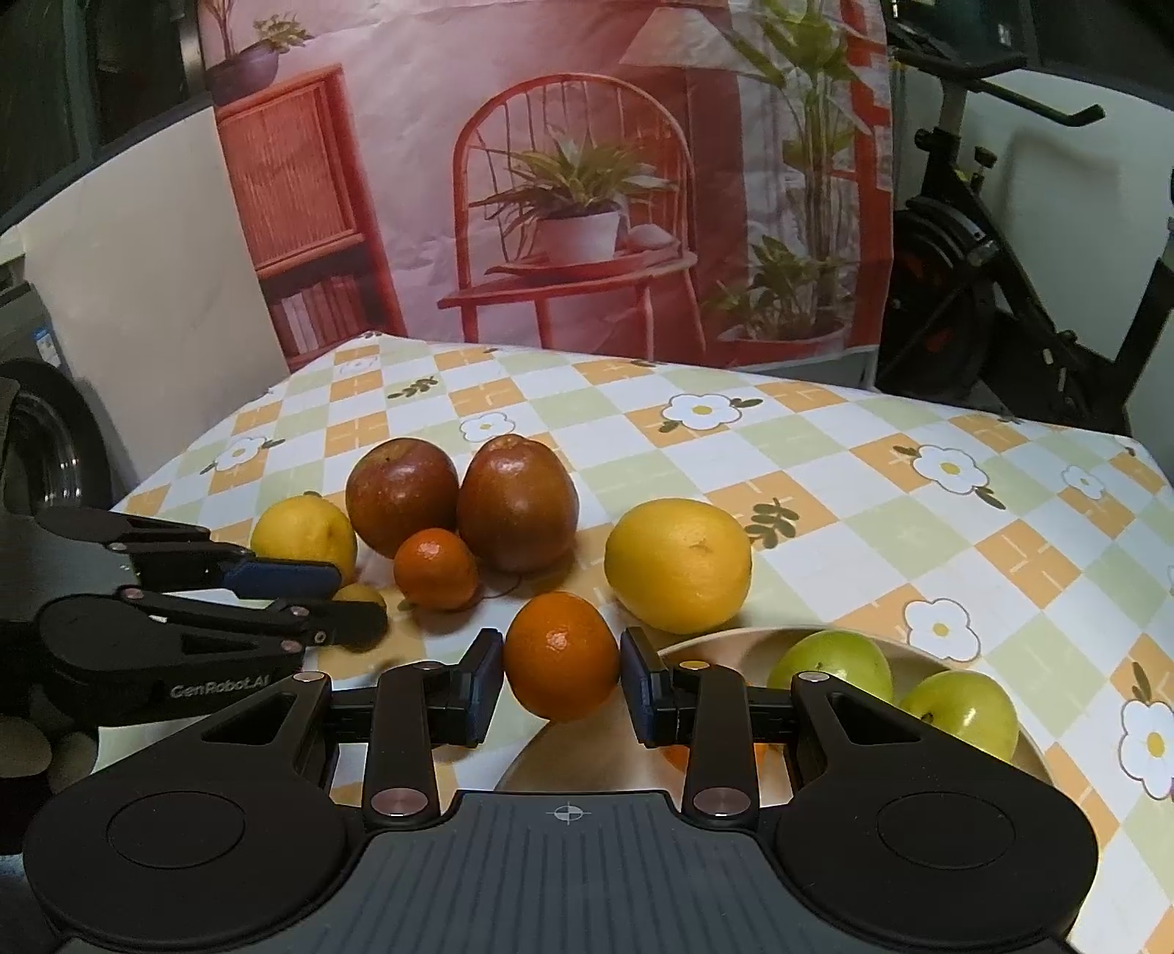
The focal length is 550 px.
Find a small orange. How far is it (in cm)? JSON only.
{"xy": [560, 657], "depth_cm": 13.5}
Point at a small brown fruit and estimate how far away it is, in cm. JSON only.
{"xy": [401, 488], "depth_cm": 25.8}
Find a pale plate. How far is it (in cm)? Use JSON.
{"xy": [593, 753], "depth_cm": 17.7}
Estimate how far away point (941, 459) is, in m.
0.30
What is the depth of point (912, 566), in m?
0.23
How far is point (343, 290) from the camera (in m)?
0.77
